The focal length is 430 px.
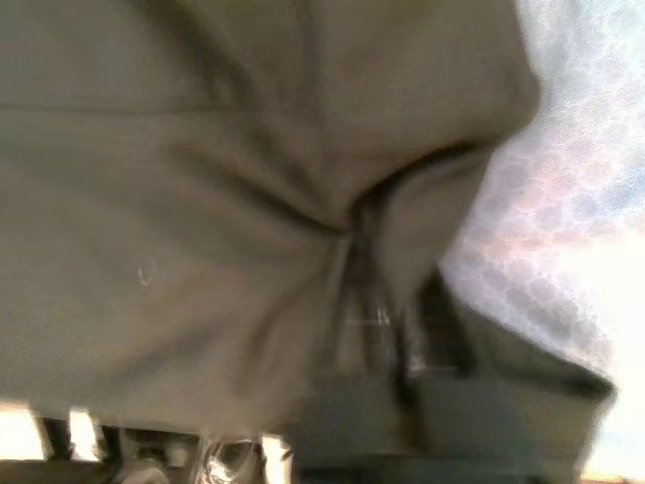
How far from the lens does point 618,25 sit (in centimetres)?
8.5

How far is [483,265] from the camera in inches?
4.30

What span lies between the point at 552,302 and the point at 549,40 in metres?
0.064

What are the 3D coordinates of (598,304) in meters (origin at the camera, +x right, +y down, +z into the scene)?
(0.072, 0.016, 0.108)

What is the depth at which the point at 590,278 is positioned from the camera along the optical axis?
0.106 meters

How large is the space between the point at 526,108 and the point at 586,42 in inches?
0.67

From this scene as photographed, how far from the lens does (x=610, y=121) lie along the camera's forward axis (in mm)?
91

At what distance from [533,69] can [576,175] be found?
2.6 cm

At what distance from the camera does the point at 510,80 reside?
9.0 centimetres

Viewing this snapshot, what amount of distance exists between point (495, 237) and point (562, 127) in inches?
1.16

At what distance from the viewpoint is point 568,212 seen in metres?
0.101

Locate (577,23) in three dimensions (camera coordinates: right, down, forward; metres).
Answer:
(0.052, -0.045, 0.086)

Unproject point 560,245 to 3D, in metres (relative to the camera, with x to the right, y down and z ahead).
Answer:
(0.059, 0.001, 0.105)

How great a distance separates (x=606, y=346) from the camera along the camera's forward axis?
11.2cm

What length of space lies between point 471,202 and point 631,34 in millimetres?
46

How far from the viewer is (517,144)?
96 millimetres

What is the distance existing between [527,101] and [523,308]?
54 millimetres

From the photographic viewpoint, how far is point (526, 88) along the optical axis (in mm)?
91
